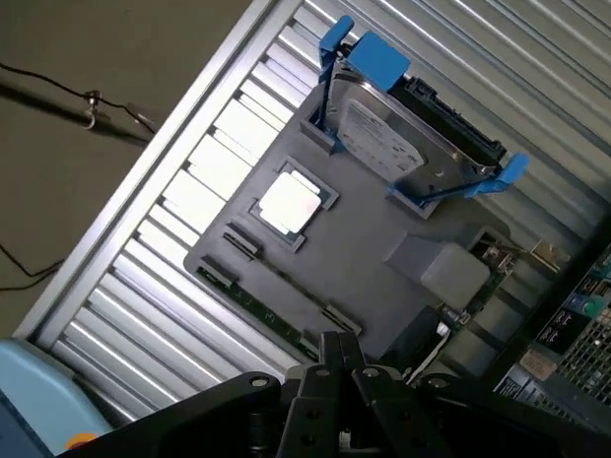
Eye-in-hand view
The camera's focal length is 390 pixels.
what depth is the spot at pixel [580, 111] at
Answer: 34.3 cm.
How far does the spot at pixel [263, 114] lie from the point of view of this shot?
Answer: 35.1 cm.
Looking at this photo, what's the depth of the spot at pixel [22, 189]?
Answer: 124.0 cm.
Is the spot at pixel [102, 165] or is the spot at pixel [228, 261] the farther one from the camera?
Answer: The spot at pixel [102, 165].
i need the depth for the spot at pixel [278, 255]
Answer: 34.5 cm.
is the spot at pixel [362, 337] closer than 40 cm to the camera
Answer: Yes.
